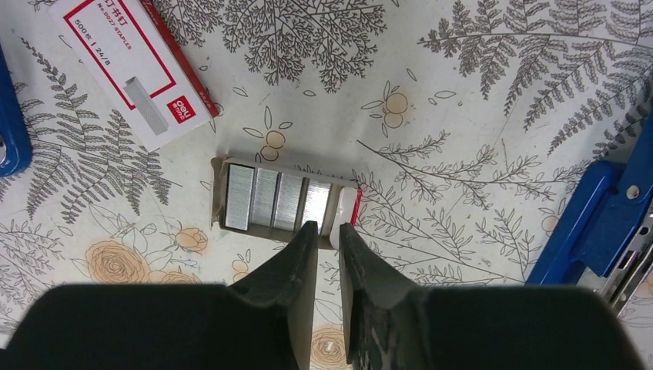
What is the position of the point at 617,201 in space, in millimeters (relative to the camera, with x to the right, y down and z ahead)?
(130, 6, 149)

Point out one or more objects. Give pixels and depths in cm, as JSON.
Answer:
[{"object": "staples", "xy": [279, 198], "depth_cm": 17.2}]

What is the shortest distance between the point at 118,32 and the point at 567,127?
20.3 cm

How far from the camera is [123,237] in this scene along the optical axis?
19.6cm

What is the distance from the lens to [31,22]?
0.150 meters

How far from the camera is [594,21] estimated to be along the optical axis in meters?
0.136

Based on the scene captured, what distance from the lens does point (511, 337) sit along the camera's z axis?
0.100ft

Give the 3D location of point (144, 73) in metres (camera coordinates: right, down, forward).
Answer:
(-0.081, -0.050, 0.145)

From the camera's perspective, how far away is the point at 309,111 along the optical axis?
0.521 ft

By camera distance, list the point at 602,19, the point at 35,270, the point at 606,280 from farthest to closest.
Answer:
the point at 35,270
the point at 606,280
the point at 602,19

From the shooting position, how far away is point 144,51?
14.1 cm

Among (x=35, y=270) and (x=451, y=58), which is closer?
(x=451, y=58)

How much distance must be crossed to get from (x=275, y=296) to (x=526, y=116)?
0.144 metres

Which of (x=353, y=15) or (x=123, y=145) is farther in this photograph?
(x=123, y=145)

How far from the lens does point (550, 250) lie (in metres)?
0.177

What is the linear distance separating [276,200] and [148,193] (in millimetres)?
73

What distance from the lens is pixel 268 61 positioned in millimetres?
151

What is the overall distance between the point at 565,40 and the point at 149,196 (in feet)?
0.707
